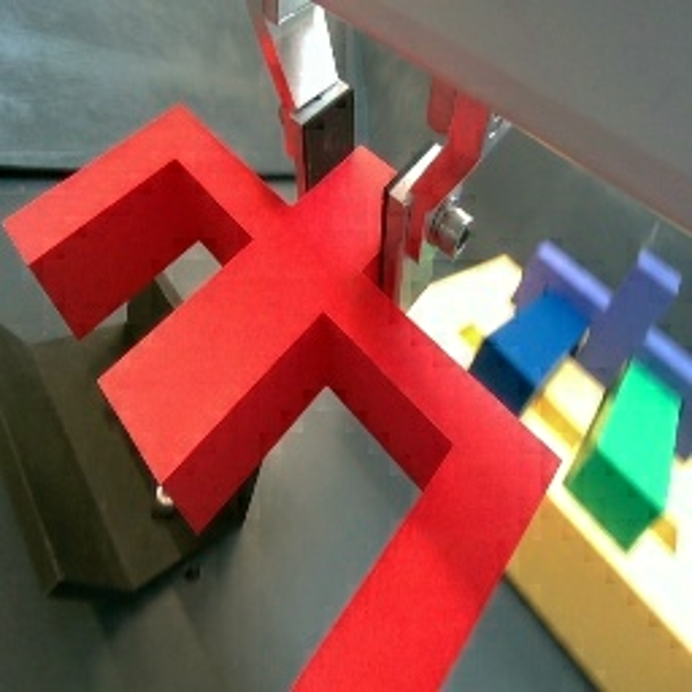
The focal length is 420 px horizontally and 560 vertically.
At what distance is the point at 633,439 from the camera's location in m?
0.238

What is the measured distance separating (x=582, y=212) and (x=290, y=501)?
0.424 metres

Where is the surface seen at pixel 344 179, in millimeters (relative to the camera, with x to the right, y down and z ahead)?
(2, -41, 139)

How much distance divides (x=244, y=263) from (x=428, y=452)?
0.066m

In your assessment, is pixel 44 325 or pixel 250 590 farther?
pixel 44 325

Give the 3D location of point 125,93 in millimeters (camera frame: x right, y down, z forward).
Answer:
(-186, -165, 364)

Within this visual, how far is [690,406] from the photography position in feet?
0.991

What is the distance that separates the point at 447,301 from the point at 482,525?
24.8 cm

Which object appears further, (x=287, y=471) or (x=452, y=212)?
(x=287, y=471)

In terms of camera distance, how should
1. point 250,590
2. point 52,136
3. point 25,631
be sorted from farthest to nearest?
point 52,136 → point 250,590 → point 25,631

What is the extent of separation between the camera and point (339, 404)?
29.2 cm

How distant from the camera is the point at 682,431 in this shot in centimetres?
30.7

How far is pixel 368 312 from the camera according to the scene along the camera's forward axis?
0.116 meters

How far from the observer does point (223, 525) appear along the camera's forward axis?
20.0cm

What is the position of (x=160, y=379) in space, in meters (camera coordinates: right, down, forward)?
(-0.045, 0.007, 0.107)

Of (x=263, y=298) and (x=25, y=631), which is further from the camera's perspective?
(x=25, y=631)

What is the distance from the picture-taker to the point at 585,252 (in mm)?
473

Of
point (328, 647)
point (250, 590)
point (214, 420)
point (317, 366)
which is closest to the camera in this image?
point (328, 647)

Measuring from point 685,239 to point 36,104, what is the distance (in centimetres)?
58.8

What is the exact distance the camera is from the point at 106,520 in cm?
18.0

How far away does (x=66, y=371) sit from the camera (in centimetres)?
21.7

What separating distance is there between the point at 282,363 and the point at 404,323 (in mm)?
34

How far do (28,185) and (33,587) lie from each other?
0.801ft
